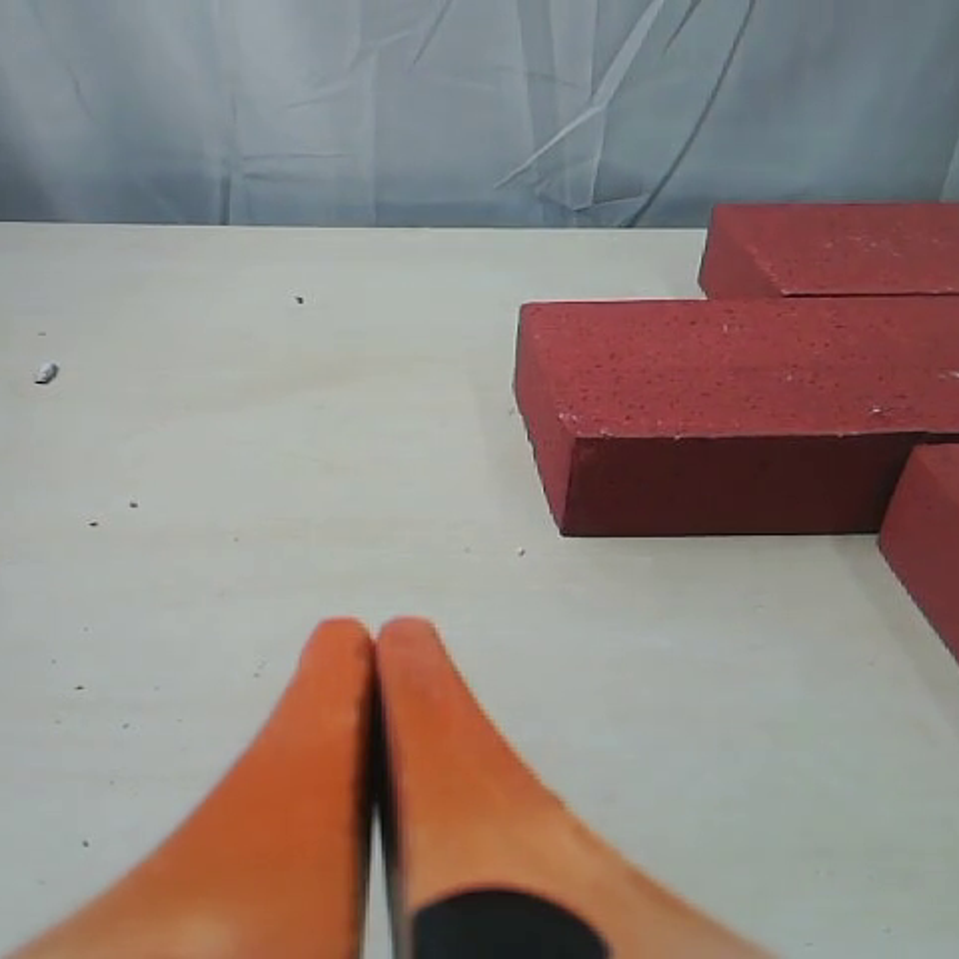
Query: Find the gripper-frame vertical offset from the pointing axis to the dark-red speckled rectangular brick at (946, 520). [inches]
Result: down by 3.2in
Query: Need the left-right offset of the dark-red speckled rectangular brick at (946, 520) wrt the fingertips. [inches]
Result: right by 8.2in
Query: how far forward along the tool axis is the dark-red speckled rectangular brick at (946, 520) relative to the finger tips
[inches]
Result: approximately 8.7in
